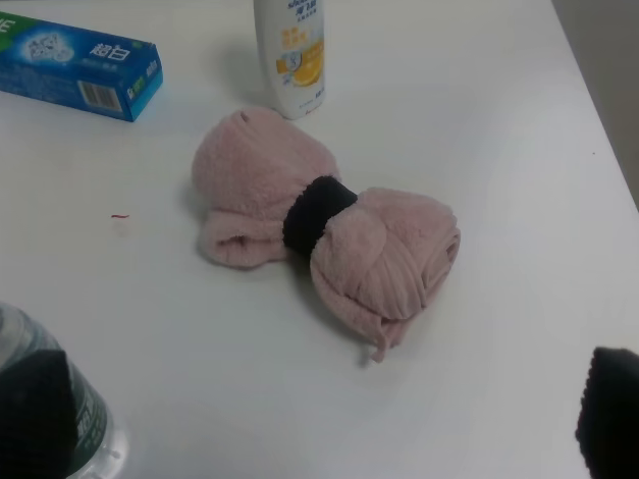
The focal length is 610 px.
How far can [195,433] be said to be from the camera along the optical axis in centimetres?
37.4

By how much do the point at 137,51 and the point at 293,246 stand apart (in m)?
0.239

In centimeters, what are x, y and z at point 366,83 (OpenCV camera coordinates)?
(4.4, -14.5, 57.3)

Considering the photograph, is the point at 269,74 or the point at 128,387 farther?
the point at 269,74

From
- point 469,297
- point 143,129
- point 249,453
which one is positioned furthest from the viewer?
point 143,129

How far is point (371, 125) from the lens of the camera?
1.765 feet

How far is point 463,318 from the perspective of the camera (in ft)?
1.385

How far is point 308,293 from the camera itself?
1.424 ft

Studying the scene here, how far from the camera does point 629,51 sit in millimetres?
831

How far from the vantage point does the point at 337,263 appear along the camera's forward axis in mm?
377

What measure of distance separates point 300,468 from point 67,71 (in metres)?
0.371

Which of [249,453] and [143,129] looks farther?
[143,129]

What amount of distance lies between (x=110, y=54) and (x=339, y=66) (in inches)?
8.13

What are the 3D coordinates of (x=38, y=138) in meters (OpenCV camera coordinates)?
(-0.239, -0.086, 0.526)

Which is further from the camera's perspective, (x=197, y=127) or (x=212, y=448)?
(x=197, y=127)

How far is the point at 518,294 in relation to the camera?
0.434 meters

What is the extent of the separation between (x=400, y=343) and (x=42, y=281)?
0.256 m

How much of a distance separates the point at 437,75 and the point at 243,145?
257 millimetres

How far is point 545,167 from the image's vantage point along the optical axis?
1.660ft

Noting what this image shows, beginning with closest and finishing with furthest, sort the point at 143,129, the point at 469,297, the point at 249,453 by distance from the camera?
1. the point at 249,453
2. the point at 469,297
3. the point at 143,129

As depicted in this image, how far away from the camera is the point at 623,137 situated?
37.56 inches

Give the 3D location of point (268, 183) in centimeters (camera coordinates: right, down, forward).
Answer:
(-3.3, -3.6, 39.5)

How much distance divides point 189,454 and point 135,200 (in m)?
0.209
